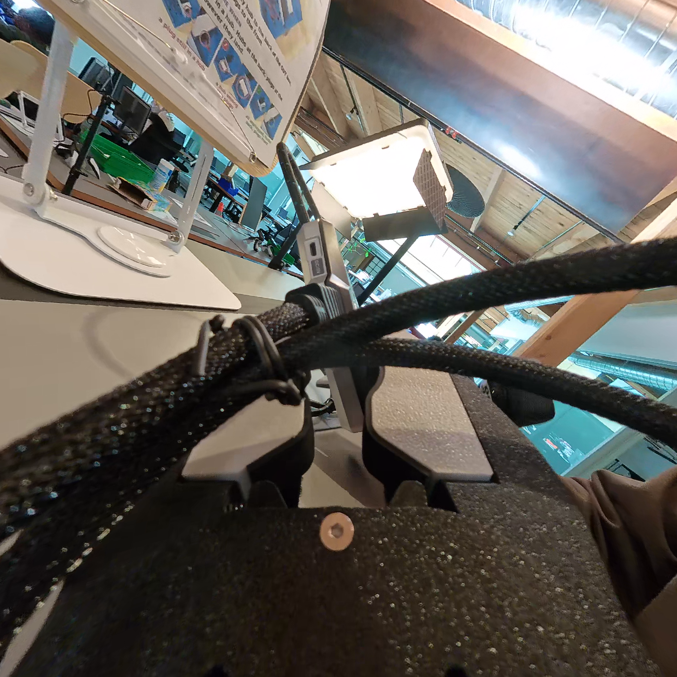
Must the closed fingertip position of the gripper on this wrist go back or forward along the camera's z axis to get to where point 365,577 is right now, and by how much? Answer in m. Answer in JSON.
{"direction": "back", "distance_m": 0.100}

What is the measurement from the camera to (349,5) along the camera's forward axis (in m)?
2.258

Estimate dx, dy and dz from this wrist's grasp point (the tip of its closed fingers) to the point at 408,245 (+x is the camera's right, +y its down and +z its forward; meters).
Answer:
(0.331, -0.429, 1.196)

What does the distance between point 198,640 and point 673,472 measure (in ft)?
1.700

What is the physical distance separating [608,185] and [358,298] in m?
1.629

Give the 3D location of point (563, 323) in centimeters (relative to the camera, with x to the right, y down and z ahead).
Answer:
(127.6, -8.3, 160.8)

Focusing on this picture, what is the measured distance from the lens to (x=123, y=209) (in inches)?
54.76

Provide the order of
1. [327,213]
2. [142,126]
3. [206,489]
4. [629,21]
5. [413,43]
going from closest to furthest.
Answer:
[206,489] < [327,213] < [629,21] < [413,43] < [142,126]

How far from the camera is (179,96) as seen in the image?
0.845 feet

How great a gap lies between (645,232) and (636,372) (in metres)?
2.729

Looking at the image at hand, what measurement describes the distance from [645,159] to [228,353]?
2.593 meters

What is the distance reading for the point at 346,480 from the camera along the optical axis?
246 mm

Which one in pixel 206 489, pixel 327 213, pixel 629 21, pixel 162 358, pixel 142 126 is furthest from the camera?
pixel 142 126

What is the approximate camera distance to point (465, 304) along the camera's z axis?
62mm

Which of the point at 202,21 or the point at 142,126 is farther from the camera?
the point at 142,126

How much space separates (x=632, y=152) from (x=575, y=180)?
0.288 metres

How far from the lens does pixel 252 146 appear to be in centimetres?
34.8

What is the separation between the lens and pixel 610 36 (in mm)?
1209

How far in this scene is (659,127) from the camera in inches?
61.79

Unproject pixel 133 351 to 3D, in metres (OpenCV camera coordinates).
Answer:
(-0.145, 0.009, 0.201)

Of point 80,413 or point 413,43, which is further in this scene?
point 413,43

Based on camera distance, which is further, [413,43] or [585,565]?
[413,43]

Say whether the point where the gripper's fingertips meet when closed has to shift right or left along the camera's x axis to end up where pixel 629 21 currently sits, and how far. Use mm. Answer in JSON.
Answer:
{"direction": "right", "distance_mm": 1193}

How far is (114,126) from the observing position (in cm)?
294.4

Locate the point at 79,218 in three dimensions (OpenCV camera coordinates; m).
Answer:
(-0.253, -0.117, 0.277)

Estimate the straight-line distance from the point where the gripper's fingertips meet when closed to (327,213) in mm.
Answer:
624
